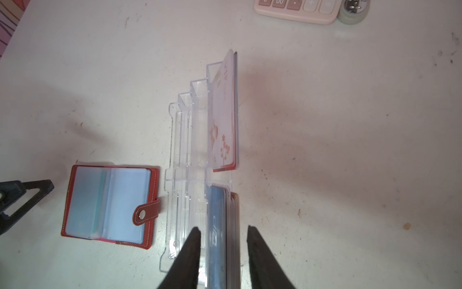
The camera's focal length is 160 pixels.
Q: Based on the wrist camera image, which vertical direction must the end effector shift to point directly at the blue credit card at (x=215, y=250)?
Down.
How much do the fingers need to go left or right to get in line with the red wallet at (x=113, y=206)?
15.9 cm to the left.
How far should you strafe to line up with the blue credit card at (x=215, y=250)?
0.3 cm to the left.
